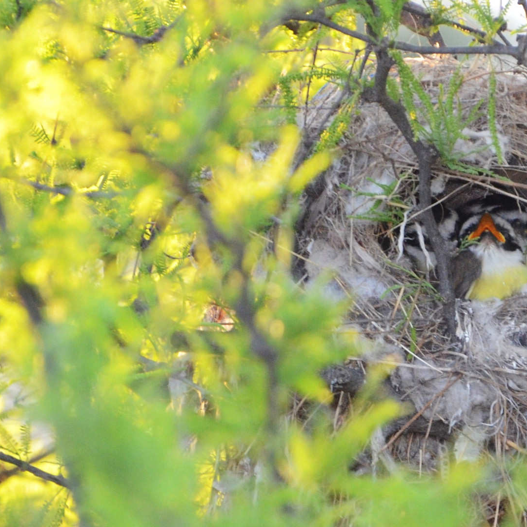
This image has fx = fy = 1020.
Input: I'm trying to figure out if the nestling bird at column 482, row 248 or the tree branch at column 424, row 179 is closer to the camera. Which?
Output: the tree branch
